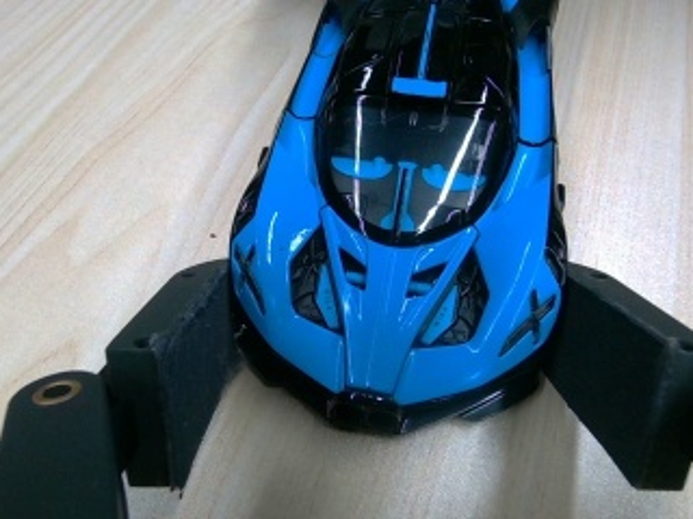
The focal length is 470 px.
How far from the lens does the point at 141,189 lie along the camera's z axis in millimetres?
133

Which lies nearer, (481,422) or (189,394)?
(189,394)

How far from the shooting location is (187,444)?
7.0cm

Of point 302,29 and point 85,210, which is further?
point 302,29

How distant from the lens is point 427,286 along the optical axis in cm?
8.1

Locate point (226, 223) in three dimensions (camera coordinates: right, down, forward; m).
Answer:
(-0.032, -0.010, 0.126)

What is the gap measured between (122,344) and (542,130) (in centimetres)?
8.4

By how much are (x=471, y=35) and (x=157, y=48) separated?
0.380 ft

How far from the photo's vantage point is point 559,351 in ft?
0.278

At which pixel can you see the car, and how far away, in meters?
(406, 241), 0.084 meters

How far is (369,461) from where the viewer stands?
0.315 feet

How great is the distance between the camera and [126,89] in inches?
6.04

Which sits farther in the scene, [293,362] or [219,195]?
[219,195]

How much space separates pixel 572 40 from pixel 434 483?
0.146 m

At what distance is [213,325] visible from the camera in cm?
8.0

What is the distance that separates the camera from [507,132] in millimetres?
92

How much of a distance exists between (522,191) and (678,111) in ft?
0.296

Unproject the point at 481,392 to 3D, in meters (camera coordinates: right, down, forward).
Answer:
(0.023, 0.022, 0.079)
